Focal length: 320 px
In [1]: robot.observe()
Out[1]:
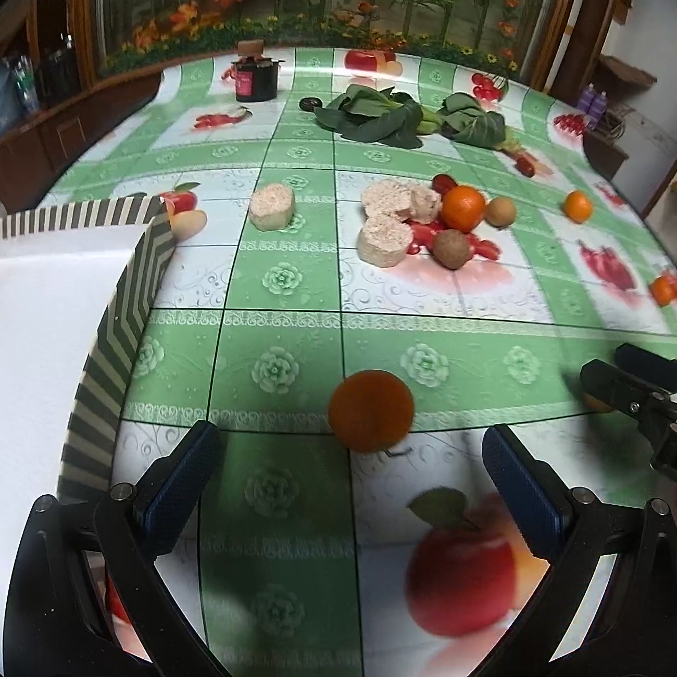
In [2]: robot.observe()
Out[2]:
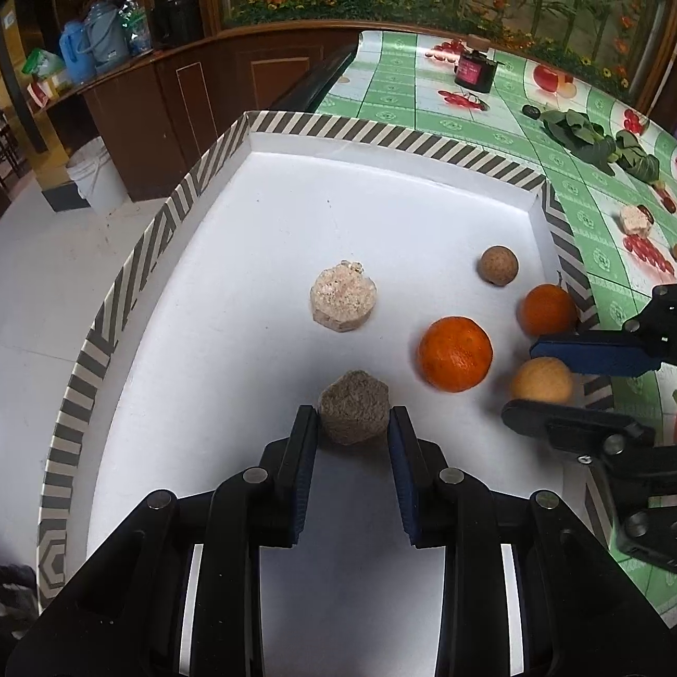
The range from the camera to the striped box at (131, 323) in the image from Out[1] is 4.8 inches.
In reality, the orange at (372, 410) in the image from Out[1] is 1.2 inches wide.
